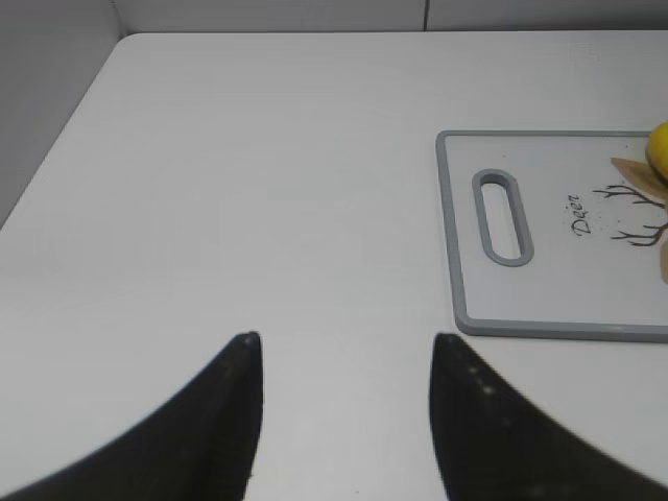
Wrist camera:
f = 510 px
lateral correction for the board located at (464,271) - Right 3.8 in.
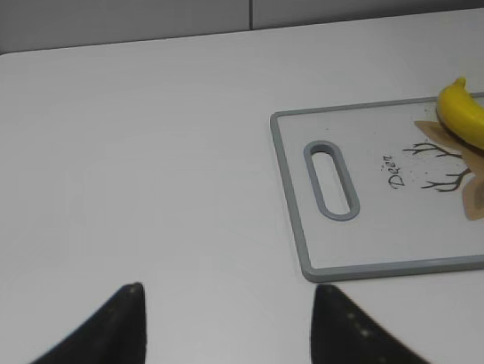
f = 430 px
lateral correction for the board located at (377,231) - Right 5.5 in.
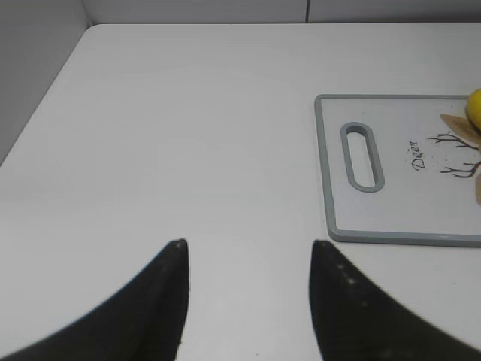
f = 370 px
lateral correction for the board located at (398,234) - Right 5.9 in.
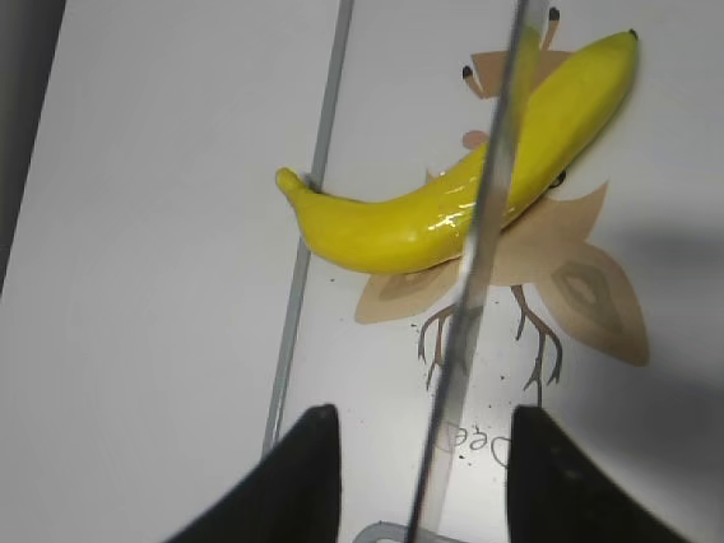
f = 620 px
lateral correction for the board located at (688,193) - Right 4.6 in.
